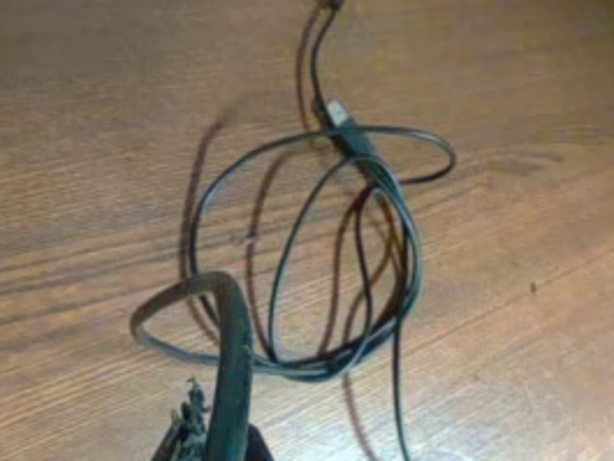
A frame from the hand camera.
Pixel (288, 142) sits 41.5 cm from the camera.
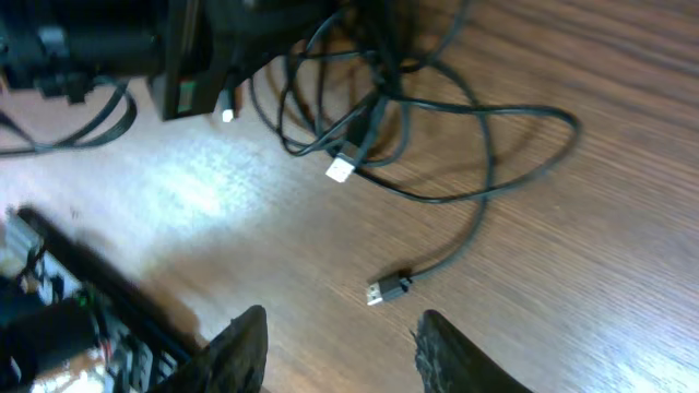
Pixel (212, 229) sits 30.0 cm from the camera.
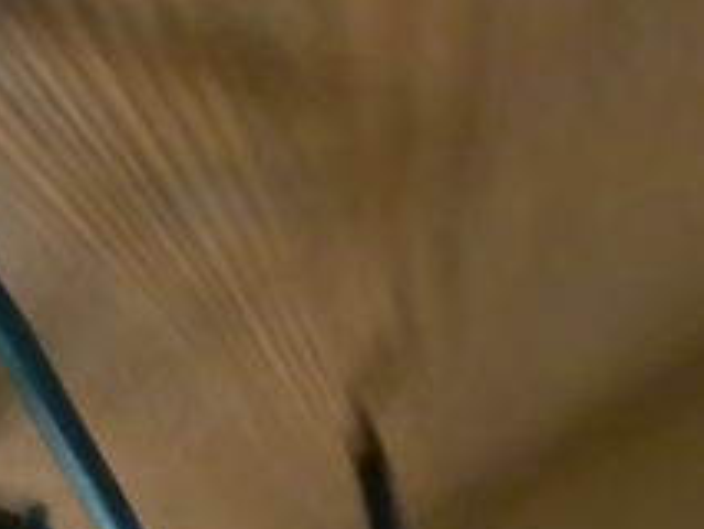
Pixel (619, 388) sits 55.9 cm from the camera.
